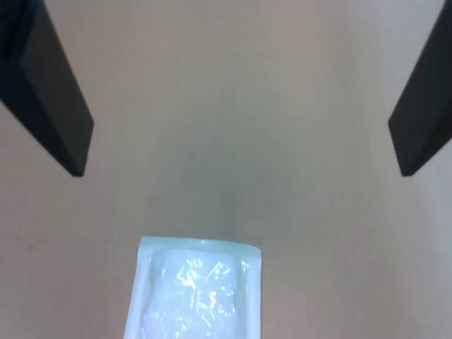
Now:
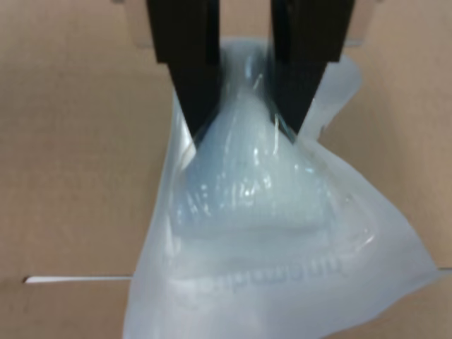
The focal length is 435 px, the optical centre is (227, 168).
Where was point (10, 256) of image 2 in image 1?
out of view
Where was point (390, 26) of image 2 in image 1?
[315, 197]
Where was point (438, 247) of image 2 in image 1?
out of view
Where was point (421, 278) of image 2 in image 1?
out of view
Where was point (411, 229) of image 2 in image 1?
out of view
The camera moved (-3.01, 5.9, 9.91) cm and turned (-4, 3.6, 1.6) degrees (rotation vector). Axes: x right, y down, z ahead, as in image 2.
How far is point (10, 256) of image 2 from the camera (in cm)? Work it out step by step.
In image 1: out of view, so can't triangulate
Estimated depth ~ 12.5 cm
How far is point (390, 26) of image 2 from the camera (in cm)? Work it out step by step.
In image 1: (315, 197)
Lens distortion: small
Corrected for the turn = (315, 197) rotated by (4, -3.6, -1.6) degrees = (287, 164)
Shift in y = 164 - 26 = 138 px
Pixels from centre = 164 - 168 = -4 px
Depth = (focal length * move down - pixels from centre * move ahead) / shift = (435 * 5.9 - (-4) * 9.91) / 138 = (2566.5 - (-39.64)) / 138 = 2606.14 / 138 = 18.9 cm
